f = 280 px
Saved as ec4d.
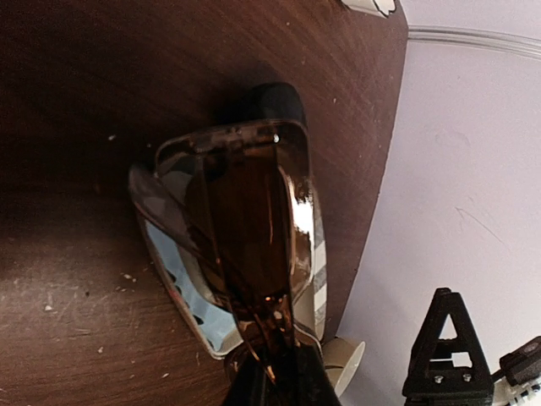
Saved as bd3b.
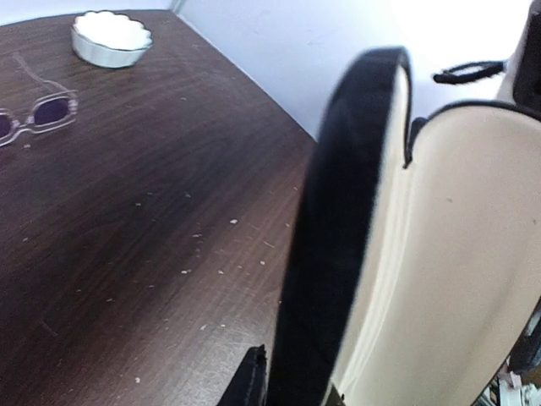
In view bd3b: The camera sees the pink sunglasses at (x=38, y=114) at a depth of 22.3 cm.
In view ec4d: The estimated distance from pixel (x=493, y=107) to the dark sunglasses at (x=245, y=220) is 60.8 cm.
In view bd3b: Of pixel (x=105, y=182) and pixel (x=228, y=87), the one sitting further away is pixel (x=228, y=87).
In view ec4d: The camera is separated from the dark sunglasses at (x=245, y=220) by 7.6 cm.
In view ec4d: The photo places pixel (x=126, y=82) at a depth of 11.5 cm.
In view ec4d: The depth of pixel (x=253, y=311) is 7.9 cm.
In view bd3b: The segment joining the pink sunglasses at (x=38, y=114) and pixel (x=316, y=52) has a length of 58.3 cm.
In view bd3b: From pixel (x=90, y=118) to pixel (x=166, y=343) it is 28.4 cm.
